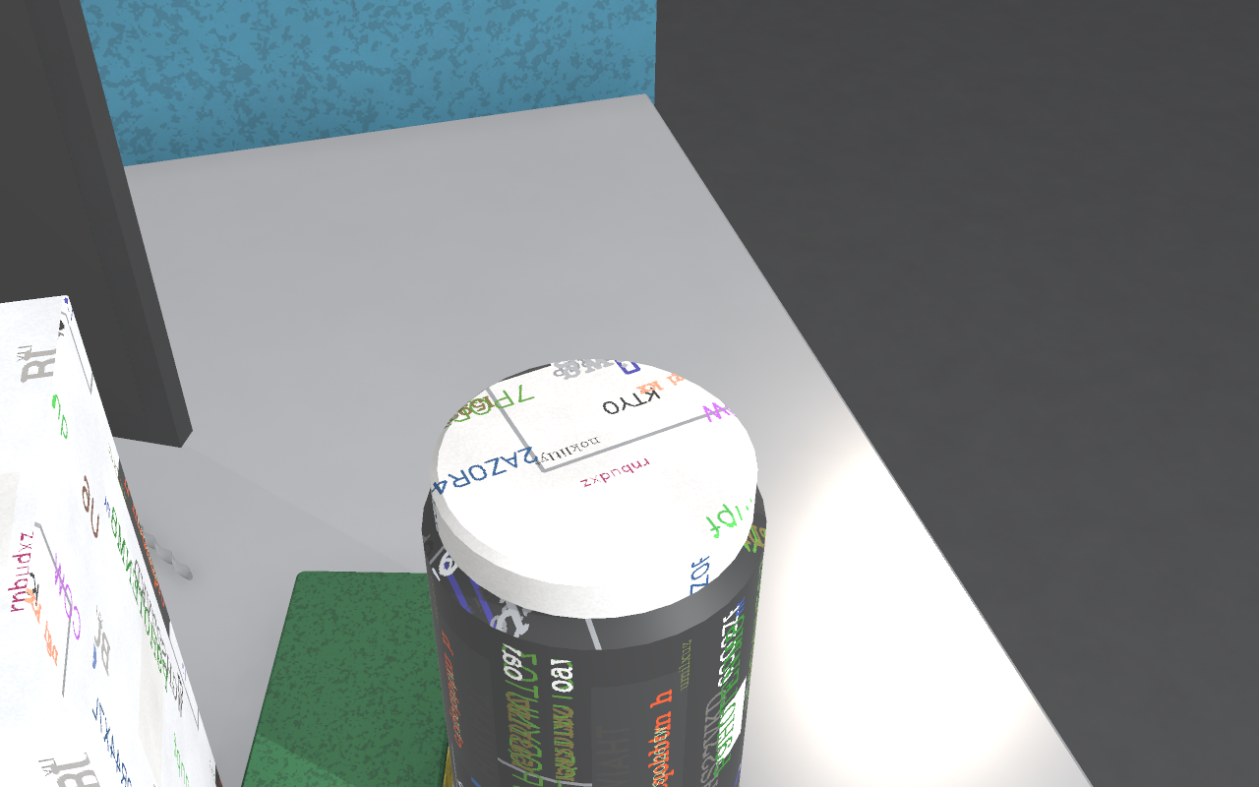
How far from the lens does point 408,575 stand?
1.571ft

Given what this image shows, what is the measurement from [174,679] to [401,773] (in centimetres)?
7.8

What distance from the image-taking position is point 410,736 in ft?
1.406

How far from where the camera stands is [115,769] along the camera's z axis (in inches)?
11.41

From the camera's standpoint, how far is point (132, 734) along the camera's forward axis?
0.312 m

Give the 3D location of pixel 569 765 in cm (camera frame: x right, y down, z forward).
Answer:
(-1.5, 9.4, 35.0)

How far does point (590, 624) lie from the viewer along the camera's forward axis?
32.0 cm

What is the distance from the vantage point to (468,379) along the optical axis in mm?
601

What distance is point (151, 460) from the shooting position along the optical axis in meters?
0.560

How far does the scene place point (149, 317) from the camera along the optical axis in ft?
1.284

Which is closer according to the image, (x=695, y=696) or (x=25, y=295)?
(x=695, y=696)

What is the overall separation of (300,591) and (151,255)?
26.6 cm

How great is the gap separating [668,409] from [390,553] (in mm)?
204

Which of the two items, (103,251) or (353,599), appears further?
(353,599)

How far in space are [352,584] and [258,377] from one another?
0.521 feet

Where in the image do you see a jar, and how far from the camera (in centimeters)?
[594, 579], 31.1 centimeters

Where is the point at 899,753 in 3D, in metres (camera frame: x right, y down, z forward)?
(0.089, 0.119, 0.457)

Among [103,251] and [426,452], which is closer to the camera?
[103,251]
